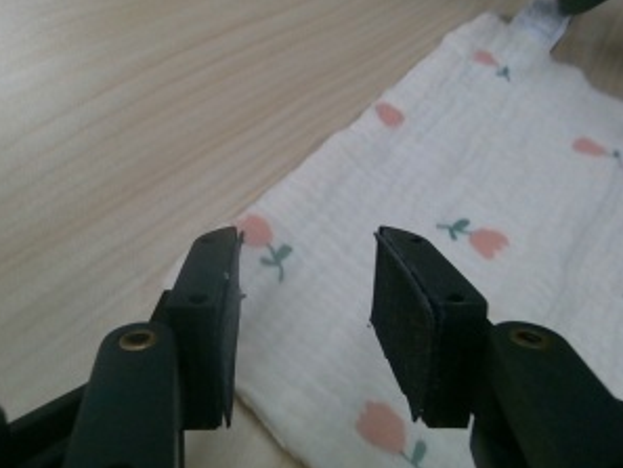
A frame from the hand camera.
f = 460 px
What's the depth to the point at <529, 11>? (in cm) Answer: 32.1
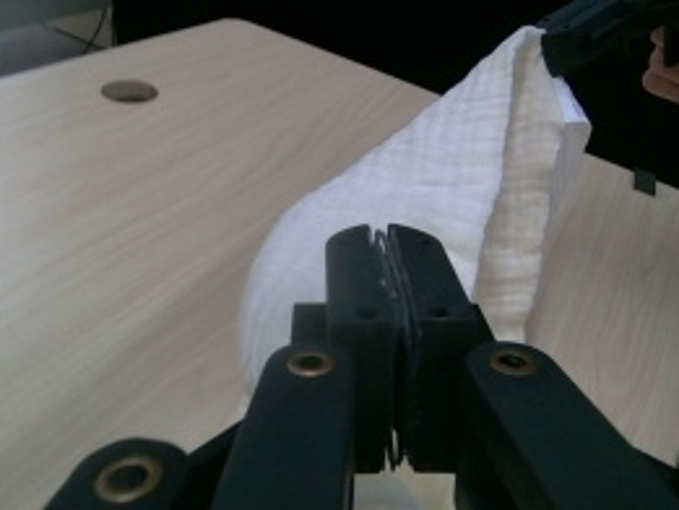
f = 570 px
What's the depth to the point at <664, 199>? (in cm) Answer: 51.7
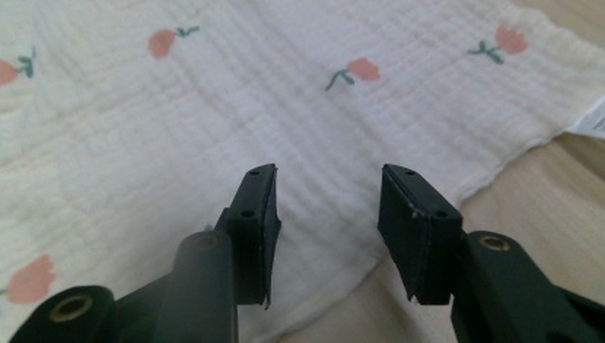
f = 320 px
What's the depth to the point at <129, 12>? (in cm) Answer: 16.5
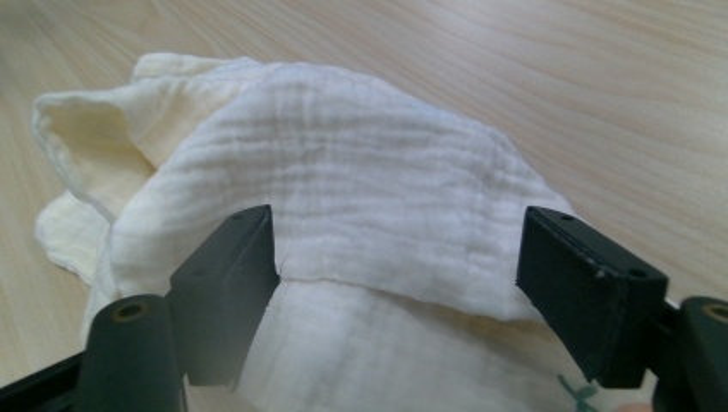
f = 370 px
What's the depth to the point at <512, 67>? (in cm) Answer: 17.7
